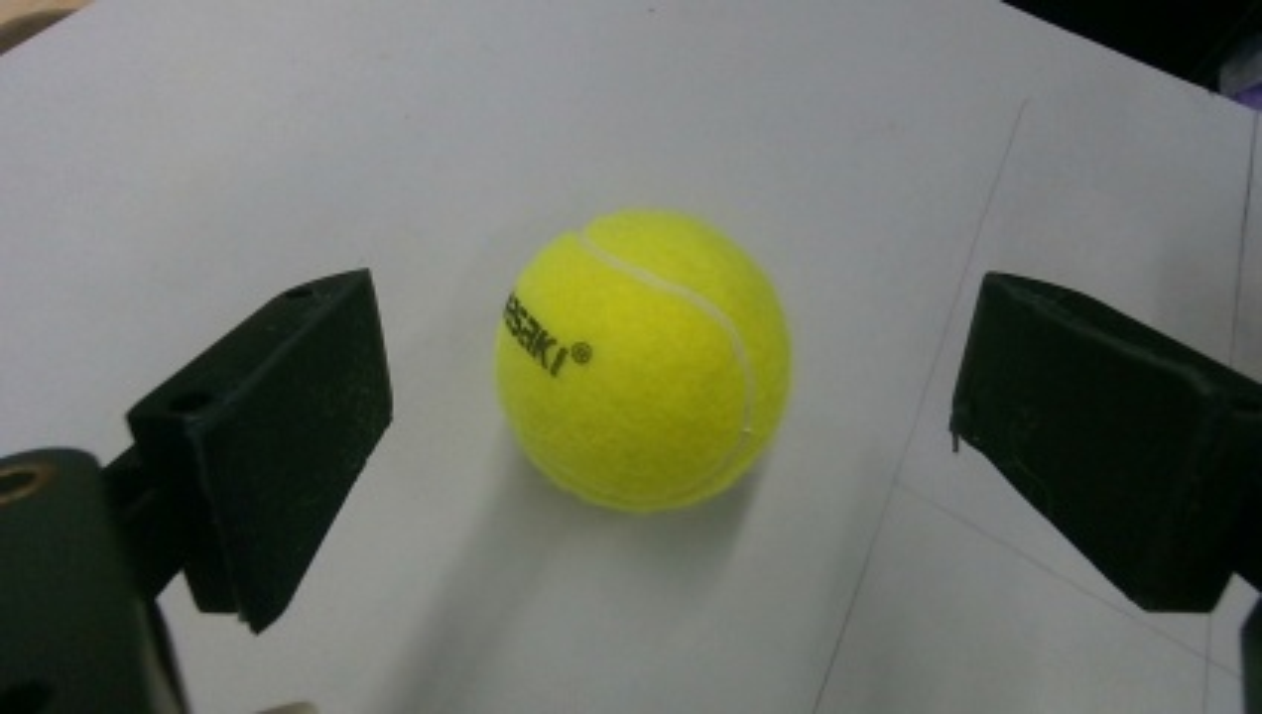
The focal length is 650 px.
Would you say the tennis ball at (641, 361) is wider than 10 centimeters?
No
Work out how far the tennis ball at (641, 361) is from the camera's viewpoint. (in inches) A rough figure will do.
Approximately 5 inches
